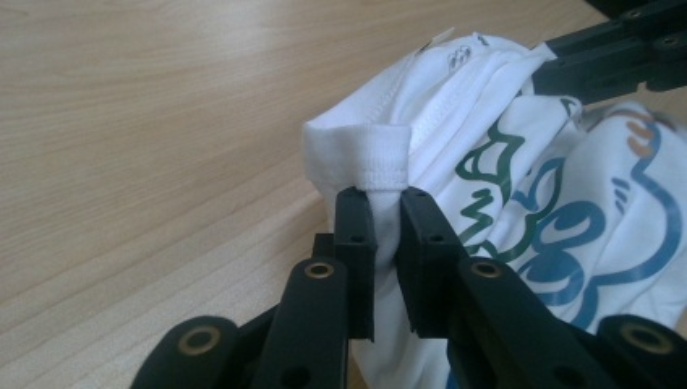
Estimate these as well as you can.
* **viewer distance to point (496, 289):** 6.2 centimetres.
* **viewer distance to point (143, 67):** 19.0 centimetres.
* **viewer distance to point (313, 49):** 23.3 centimetres.
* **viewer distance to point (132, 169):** 15.9 centimetres.
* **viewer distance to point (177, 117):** 17.9 centimetres.
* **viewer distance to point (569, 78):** 14.7 centimetres.
